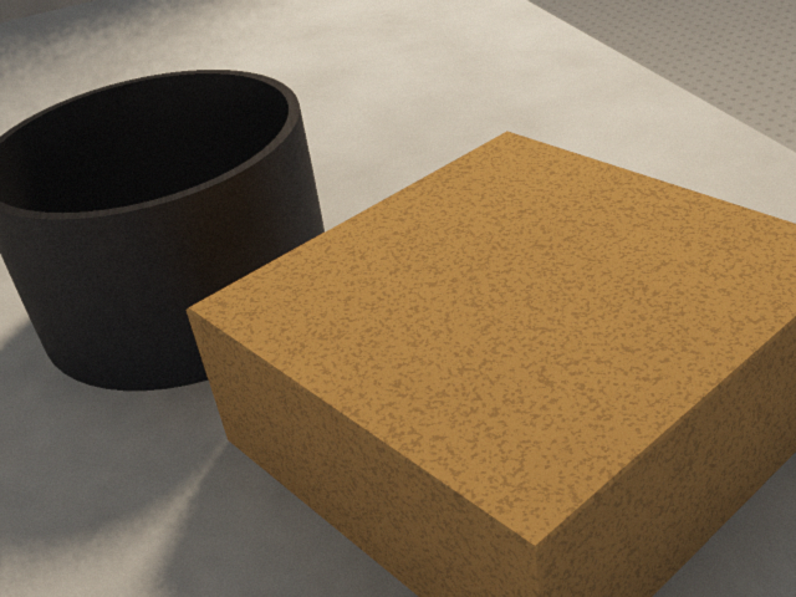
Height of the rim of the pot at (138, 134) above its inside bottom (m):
0.075 m
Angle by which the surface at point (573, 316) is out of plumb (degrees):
90 degrees
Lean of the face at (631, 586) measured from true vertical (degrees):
0 degrees
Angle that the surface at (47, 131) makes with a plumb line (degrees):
0 degrees
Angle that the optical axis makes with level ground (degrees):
34 degrees
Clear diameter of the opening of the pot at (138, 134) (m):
0.121 m
